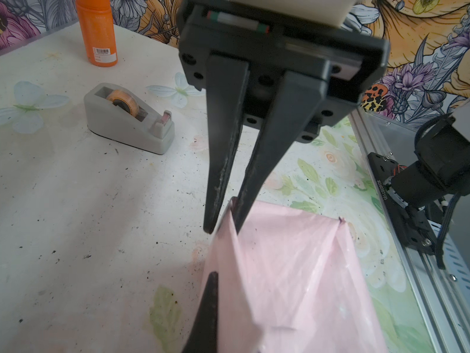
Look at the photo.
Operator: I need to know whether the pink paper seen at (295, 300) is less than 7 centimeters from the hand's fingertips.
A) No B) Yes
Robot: B) Yes
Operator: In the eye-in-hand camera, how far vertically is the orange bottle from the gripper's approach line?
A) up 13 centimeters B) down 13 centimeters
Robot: A) up 13 centimeters
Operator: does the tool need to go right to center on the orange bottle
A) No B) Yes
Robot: A) No
